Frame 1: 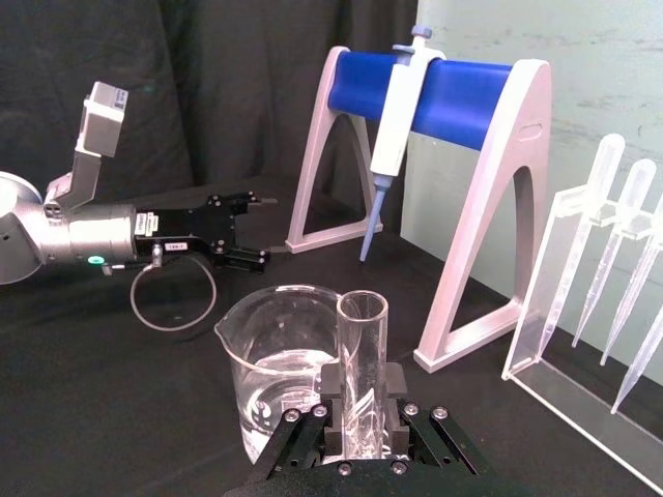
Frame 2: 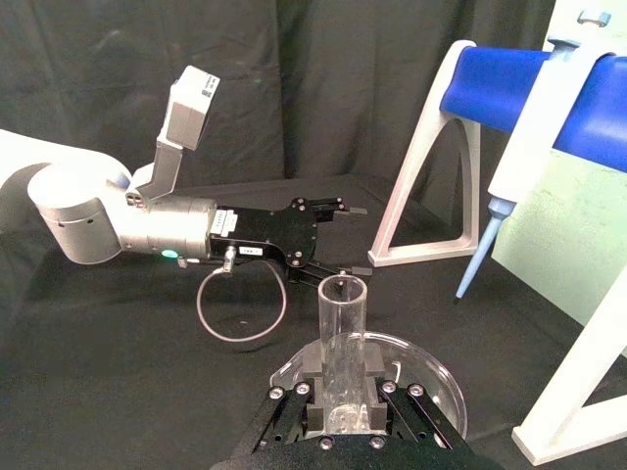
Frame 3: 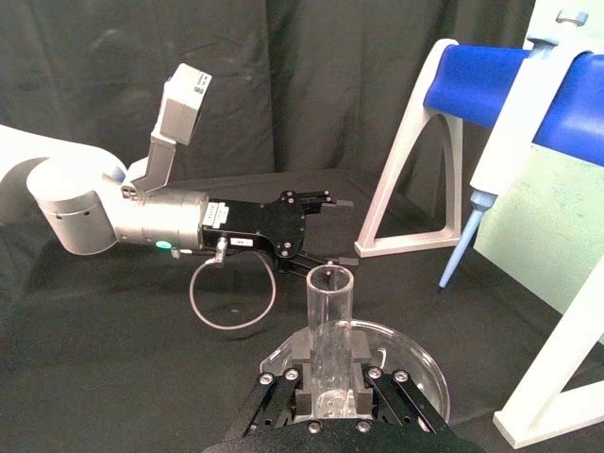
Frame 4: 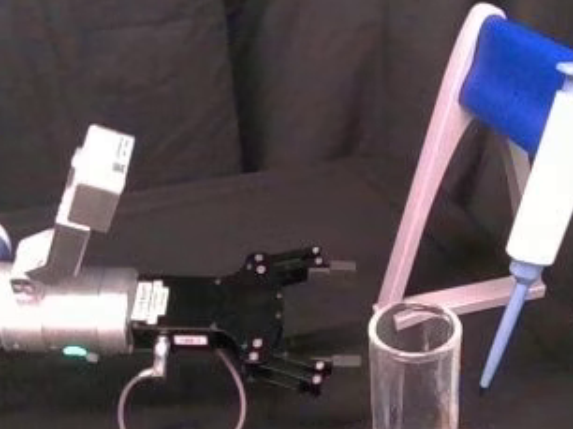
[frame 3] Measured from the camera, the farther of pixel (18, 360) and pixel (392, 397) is pixel (18, 360).
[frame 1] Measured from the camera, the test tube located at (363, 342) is 13 centimetres away.
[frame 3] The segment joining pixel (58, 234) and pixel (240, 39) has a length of 47 centimetres.
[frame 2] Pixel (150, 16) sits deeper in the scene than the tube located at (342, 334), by 47 centimetres.
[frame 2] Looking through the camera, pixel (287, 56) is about 69 centimetres away.
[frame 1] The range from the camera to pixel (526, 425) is 34 centimetres.
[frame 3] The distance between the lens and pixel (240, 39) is 65 centimetres.
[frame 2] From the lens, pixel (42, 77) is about 62 centimetres away.
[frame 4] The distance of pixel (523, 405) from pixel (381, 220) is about 31 centimetres.
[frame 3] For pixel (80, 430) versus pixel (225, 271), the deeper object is pixel (225, 271).
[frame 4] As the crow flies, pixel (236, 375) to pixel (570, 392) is 27 centimetres.
